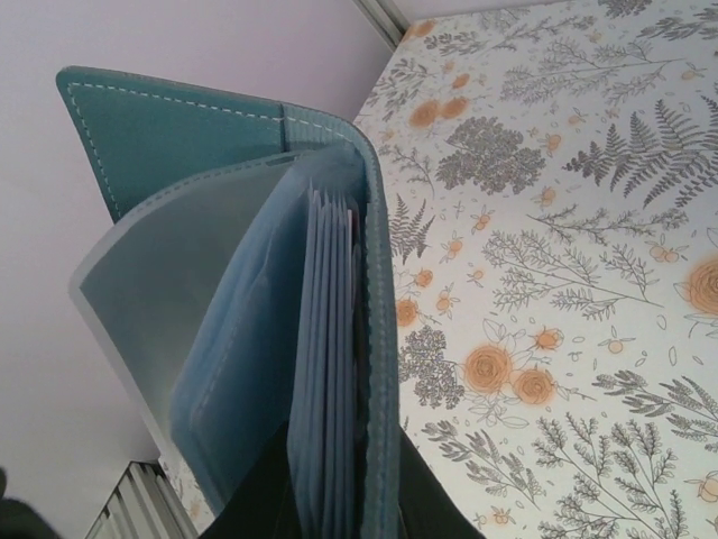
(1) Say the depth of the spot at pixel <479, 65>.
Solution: 56.4 centimetres
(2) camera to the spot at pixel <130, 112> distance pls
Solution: 10.9 centimetres
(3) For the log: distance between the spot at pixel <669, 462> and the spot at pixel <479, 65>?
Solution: 44.3 centimetres
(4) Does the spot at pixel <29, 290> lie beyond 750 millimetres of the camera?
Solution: no
